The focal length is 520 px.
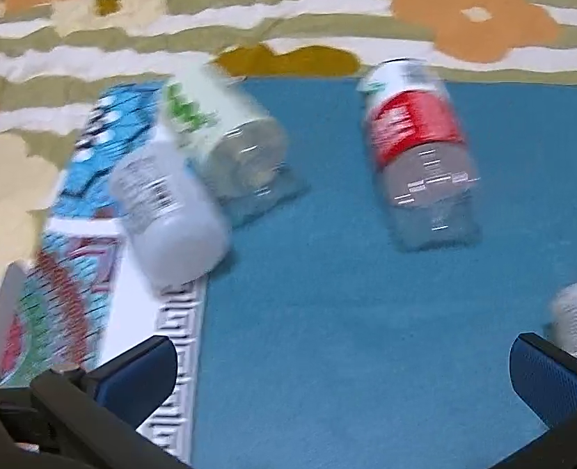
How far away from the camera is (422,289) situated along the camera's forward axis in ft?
1.025

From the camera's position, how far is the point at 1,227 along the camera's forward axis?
60.1cm

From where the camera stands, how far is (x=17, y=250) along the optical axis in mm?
578

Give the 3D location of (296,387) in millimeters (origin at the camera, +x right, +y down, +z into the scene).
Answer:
(4, 86, 284)

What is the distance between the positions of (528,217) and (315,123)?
0.579 feet

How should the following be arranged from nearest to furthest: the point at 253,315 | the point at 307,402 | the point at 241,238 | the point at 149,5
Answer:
the point at 307,402, the point at 253,315, the point at 241,238, the point at 149,5

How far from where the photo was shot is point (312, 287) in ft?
1.047

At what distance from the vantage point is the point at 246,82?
0.435 m

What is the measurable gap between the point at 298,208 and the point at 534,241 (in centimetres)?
16.4

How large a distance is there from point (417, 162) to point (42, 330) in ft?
0.855

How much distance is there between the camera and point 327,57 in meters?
0.752

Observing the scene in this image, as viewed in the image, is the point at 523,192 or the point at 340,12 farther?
the point at 340,12

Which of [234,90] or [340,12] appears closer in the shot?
[234,90]

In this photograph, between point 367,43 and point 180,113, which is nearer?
point 180,113

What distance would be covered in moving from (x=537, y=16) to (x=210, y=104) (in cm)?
71.3

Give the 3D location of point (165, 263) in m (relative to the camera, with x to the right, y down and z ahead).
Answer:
(-0.073, 0.017, 0.302)

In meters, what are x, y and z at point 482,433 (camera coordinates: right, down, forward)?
(0.105, 0.111, 0.258)

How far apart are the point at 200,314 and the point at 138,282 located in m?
0.049

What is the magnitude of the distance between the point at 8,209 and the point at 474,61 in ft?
2.306

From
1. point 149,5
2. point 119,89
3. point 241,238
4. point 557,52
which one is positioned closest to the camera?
point 241,238

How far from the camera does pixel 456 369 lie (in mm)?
281

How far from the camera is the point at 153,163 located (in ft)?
1.021

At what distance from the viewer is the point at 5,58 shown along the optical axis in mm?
851
